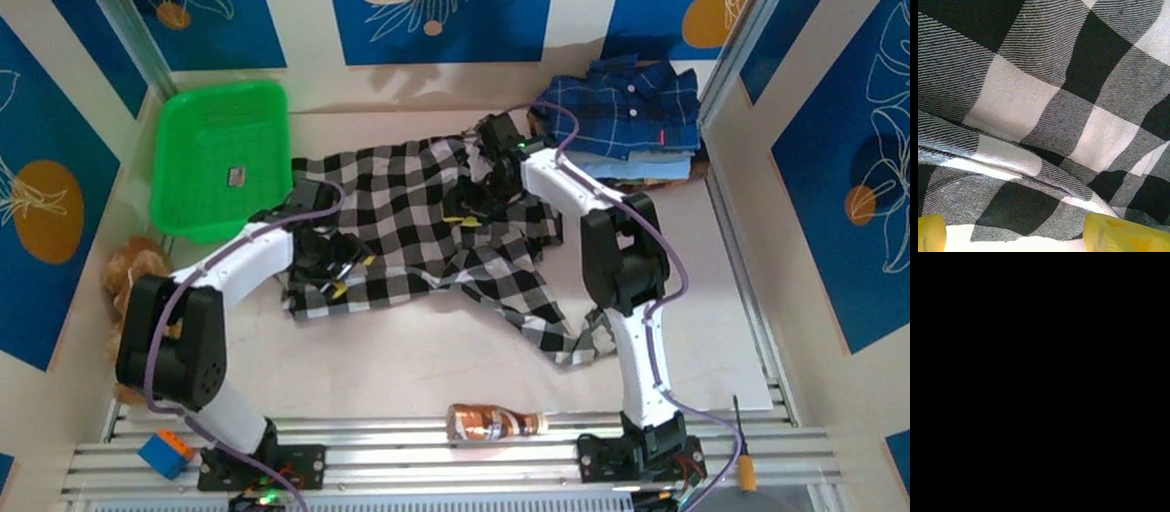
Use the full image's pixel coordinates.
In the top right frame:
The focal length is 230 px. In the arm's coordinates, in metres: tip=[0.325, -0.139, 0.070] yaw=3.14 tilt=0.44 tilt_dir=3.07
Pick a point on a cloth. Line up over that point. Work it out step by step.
Cloth: at (1016, 99)
Where the gripper would land: (986, 179)
Error right in the image ≈ 0.021 m
Error up in the image ≈ 0.039 m
Image right, in the arm's axes = (cos(yaw), sin(yaw)) = (cos(3.14), sin(3.14)) = (-1.000, 0.002)
Image up, in the arm's axes = (-sin(yaw), cos(yaw)) = (-0.002, -1.000)
Move = error right × image right + error up × image up = 0.021 × (-1.000, 0.002) + 0.039 × (-0.002, -1.000) = (-0.021, -0.039) m
New position = tip + move = (0.325, -0.139) + (-0.021, -0.039) = (0.304, -0.178) m
Length of the move = √((-0.021)² + (-0.039)²) = 0.044 m
Already lined up (within 0.02 m)? 0.044 ≥ 0.02, so no
